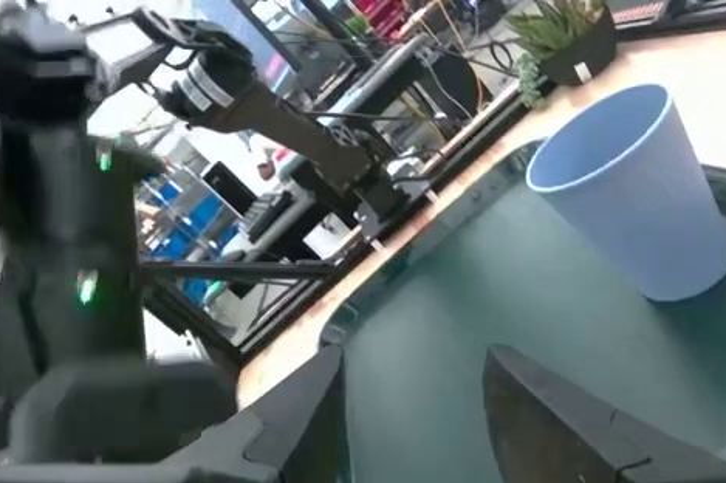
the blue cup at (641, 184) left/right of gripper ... Right
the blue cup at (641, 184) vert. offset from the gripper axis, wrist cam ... Up: 0.5 inches
